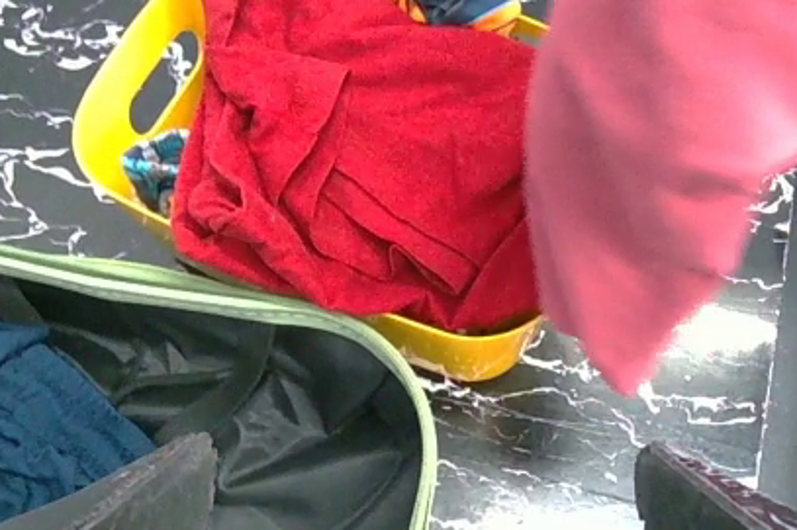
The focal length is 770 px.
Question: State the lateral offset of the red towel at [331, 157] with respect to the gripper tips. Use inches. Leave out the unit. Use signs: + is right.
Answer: -2.2

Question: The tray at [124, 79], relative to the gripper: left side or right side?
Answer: left

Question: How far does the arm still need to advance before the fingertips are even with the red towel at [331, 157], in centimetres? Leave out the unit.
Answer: 27.4

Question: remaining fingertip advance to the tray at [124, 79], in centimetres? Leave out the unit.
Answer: 35.7

